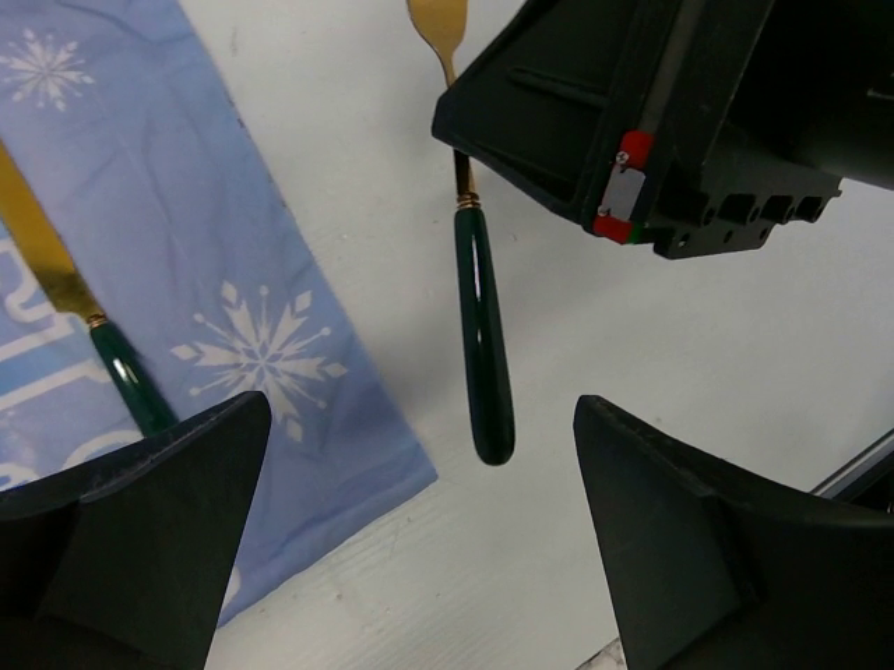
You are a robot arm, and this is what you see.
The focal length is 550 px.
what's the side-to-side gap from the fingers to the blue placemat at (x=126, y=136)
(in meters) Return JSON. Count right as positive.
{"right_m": -0.132}
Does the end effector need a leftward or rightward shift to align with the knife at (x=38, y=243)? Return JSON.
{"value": "left"}
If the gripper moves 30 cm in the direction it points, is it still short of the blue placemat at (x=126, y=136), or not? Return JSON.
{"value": false}
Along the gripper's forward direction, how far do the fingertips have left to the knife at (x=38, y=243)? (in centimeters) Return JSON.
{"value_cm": 9.2}
